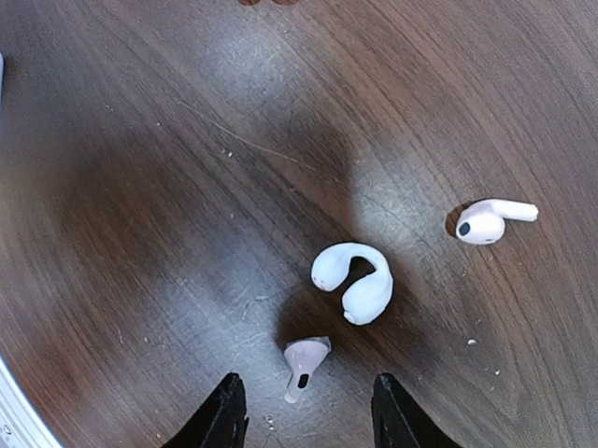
Measured in 3D, the distance from the surface at column 174, row 373 to the surface at column 106, row 329 is 4 centimeters.
The camera depth at the surface at column 374, row 137 is 11 centimeters.
The surface at column 320, row 121 is at a depth of 11 centimeters.
The estimated depth of the surface at column 106, row 329 from the camera is 13 centimeters.
Looking through the camera, the surface at column 321, row 184 is about 11 centimeters away.
The photo places the surface at column 174, row 373 at a depth of 12 centimeters.
From the lens, the surface at column 174, row 217 is about 12 centimeters away.
The distance from the camera to the surface at column 84, row 177 comes out to 12 centimeters.
